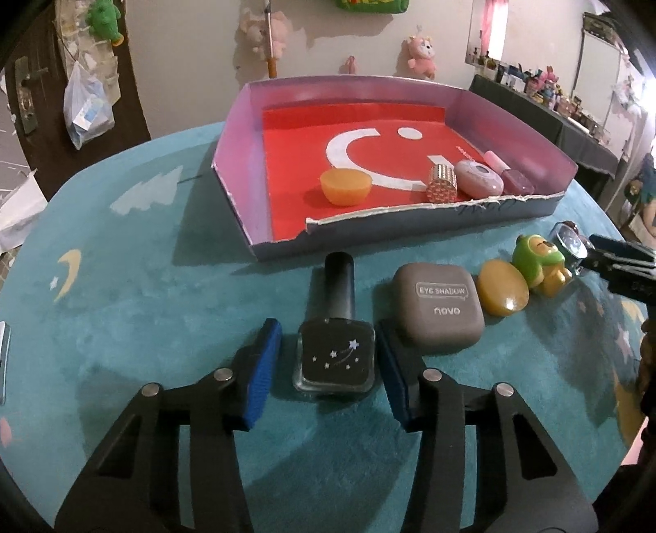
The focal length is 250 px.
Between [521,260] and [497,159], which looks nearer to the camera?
[521,260]

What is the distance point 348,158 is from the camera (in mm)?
230

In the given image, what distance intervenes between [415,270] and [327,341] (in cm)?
5.8

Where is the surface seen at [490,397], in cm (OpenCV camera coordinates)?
(5.6, 4.6, 6.3)

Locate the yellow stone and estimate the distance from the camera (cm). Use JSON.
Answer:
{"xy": [502, 293], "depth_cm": 11.8}

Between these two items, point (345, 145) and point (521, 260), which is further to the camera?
point (345, 145)

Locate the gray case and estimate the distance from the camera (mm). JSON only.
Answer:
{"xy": [439, 312], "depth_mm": 110}

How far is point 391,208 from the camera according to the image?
0.395 ft

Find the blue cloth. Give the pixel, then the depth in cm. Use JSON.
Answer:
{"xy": [144, 287], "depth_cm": 13.7}

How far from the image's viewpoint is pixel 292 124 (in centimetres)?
27.0

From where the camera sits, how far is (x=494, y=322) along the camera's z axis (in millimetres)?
124

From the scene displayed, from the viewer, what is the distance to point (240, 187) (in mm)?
135

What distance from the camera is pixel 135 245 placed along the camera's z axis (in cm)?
16.1

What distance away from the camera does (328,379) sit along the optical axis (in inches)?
3.60

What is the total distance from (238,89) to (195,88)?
0.21 metres

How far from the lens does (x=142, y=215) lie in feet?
0.60

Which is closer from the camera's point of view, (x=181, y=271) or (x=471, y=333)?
(x=471, y=333)

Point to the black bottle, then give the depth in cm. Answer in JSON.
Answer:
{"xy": [334, 357], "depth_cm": 9.7}

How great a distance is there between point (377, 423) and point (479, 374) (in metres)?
0.06

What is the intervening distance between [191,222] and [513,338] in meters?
0.24

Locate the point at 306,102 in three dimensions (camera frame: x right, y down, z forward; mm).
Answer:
(-24, -192, 262)

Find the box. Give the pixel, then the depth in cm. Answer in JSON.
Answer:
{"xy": [263, 230], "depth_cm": 16.3}
